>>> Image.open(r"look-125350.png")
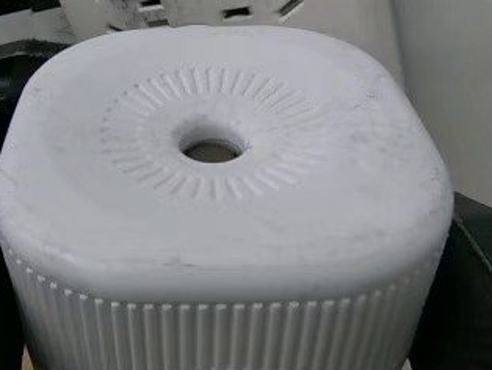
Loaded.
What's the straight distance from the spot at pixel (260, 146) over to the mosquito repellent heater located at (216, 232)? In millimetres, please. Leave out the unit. 19
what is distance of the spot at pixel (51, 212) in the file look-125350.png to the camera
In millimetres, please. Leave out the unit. 67
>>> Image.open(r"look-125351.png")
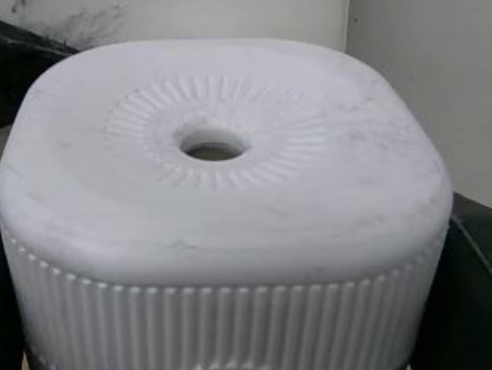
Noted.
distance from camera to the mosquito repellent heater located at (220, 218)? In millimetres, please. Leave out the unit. 67
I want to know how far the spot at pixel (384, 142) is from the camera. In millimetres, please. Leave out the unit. 80
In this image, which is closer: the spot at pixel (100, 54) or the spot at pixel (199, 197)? spot at pixel (199, 197)
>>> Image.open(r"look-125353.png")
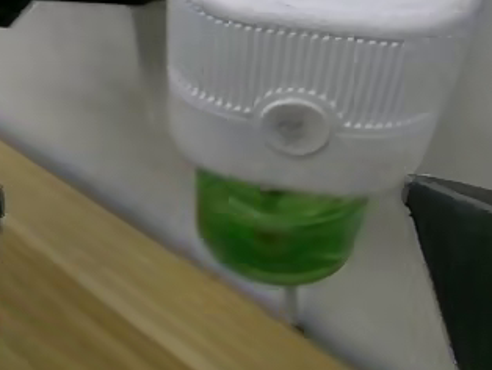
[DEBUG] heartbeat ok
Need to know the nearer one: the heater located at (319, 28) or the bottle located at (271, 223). heater
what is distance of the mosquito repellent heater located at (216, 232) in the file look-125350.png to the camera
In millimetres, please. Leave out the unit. 67
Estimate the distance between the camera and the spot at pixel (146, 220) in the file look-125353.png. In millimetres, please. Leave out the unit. 433
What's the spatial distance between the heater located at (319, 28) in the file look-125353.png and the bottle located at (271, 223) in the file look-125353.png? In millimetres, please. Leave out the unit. 49
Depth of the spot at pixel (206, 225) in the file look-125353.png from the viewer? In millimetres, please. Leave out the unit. 153
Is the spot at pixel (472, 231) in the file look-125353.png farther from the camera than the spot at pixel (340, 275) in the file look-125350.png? yes
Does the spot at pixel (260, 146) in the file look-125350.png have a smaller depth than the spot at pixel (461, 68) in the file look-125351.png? yes
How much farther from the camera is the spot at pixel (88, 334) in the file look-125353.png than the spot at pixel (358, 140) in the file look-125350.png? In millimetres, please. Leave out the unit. 272
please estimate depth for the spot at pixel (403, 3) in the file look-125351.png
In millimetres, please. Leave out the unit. 162
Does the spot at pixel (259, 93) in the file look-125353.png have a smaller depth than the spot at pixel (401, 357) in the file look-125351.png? no
